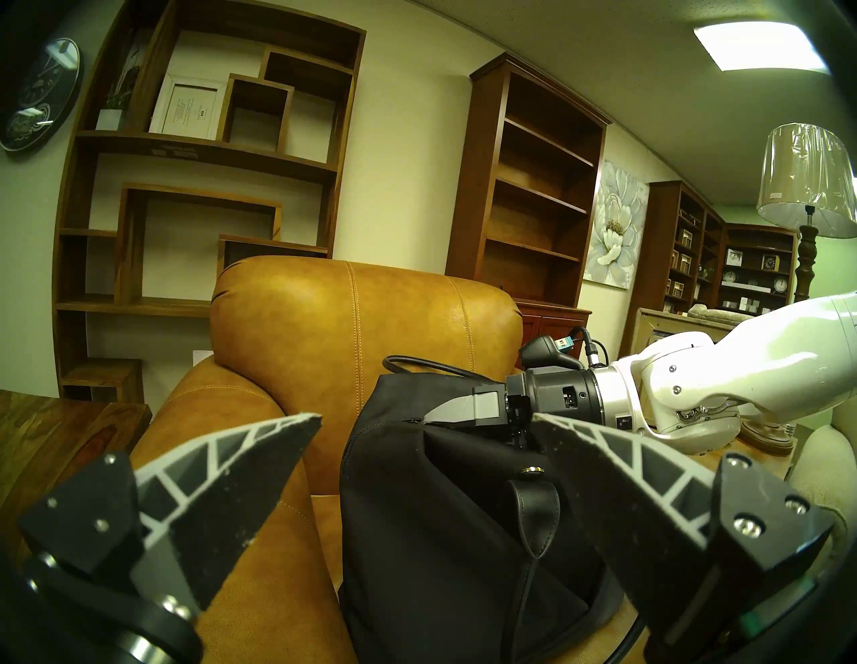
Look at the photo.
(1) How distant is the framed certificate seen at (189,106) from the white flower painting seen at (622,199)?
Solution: ~3146mm
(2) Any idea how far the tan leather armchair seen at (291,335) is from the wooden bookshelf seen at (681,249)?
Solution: ~3799mm
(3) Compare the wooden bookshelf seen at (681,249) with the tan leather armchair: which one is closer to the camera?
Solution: the tan leather armchair
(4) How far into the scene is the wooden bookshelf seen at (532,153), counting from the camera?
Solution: ~2013mm
